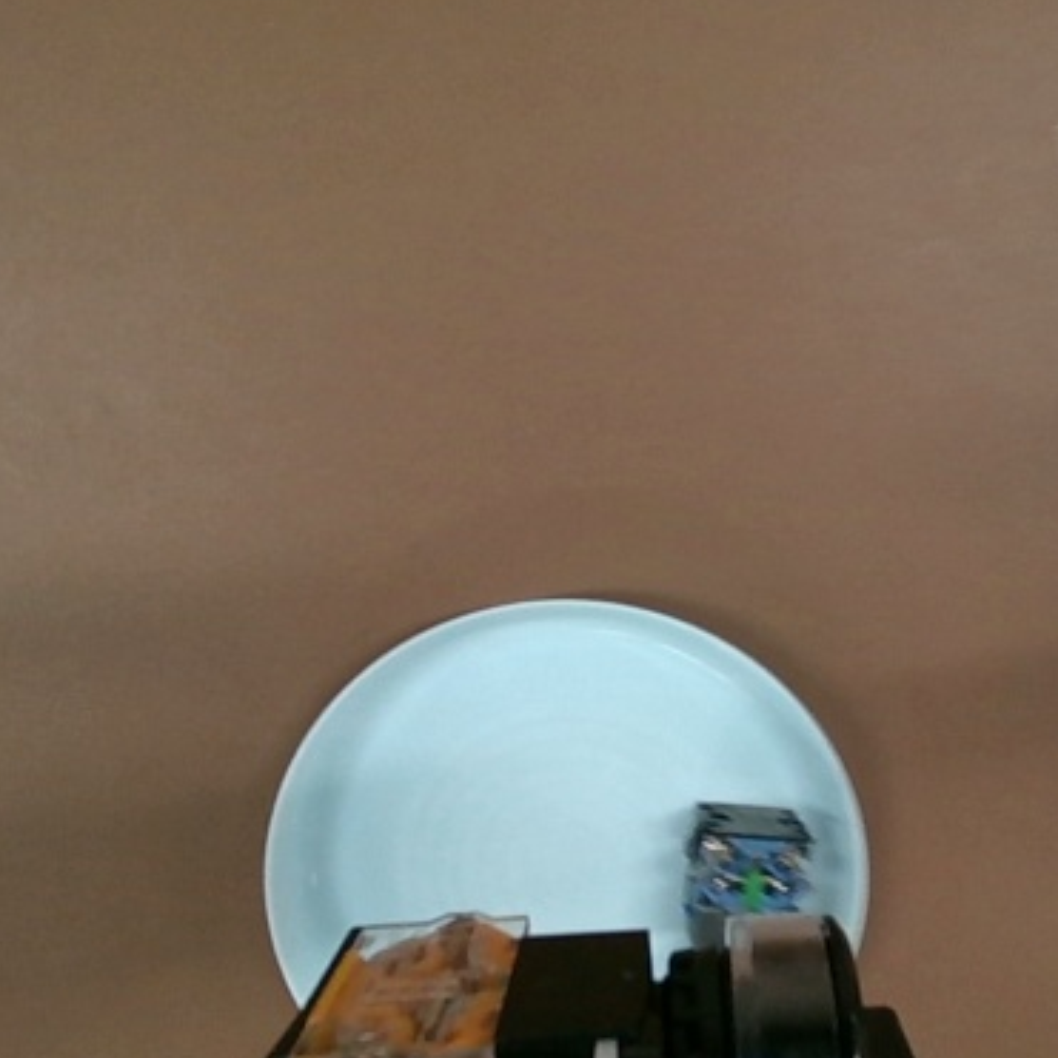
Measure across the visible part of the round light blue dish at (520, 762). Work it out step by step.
Physical size ≈ 17.3 cm
Edges: (275, 814), (840, 760)
Apparent size = √((840 − 275)² + (814 − 760)²) = 568 px
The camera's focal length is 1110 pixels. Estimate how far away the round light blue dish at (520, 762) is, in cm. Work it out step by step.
Depth = focal length × physical size ÷ apparent size = 1110 × 17.3 ÷ 568 = 33.8 cm
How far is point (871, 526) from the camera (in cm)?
34.2
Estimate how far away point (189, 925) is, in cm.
35.7
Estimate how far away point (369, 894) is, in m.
0.355
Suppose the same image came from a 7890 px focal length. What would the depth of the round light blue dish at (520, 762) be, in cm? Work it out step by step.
Depth = focal length × physical size ÷ apparent size = 7890 × 17.3 ÷ 568 = 240.3 cm
